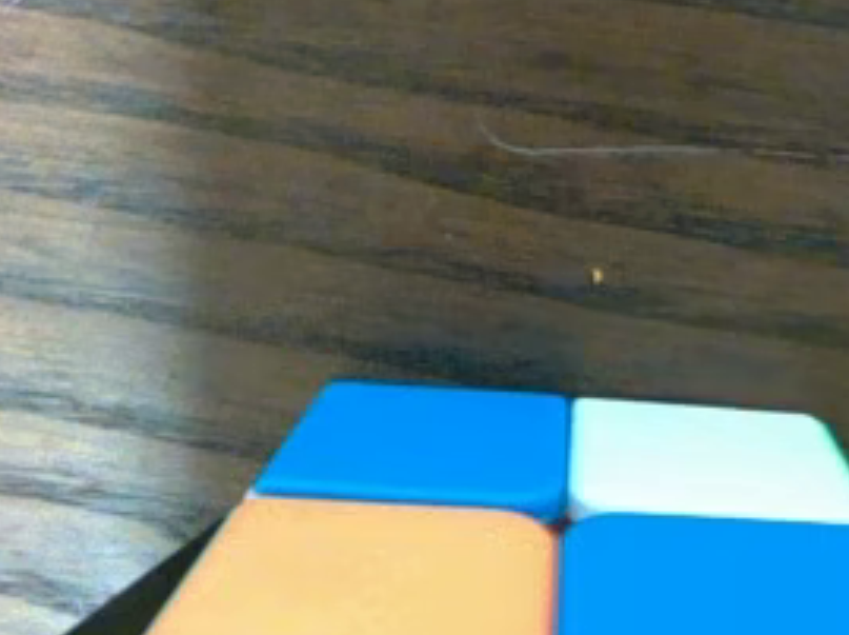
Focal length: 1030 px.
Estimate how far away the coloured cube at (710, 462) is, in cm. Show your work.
Physical size ≈ 2.5 cm
Edges: (569, 459), (847, 465)
Size in pixels = √((847 - 569)² + (465 - 459)²) = 278 px
Distance from the camera = focal length · physical size / size in pixels = 1030 · 2.5 / 278 = 9.3 cm
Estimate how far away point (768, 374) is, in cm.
10.5
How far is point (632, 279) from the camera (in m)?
0.105
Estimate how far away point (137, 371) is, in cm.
10.8
